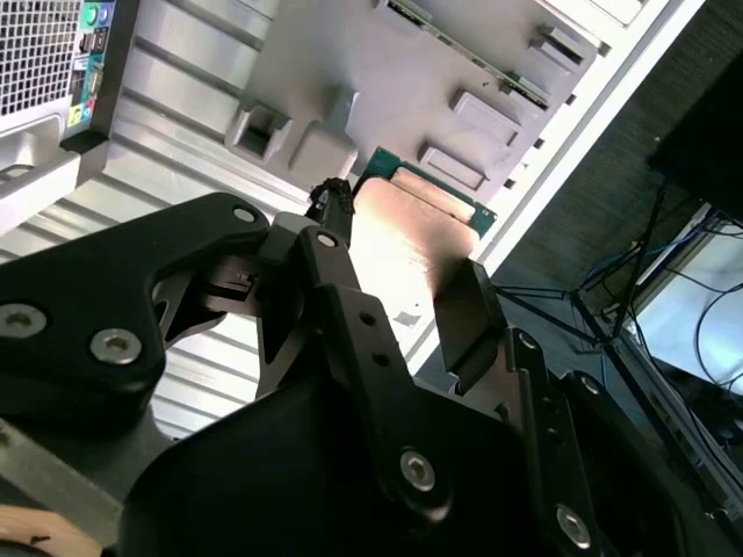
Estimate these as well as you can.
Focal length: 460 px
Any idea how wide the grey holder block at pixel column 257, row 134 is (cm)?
Approximately 3.7 centimetres.

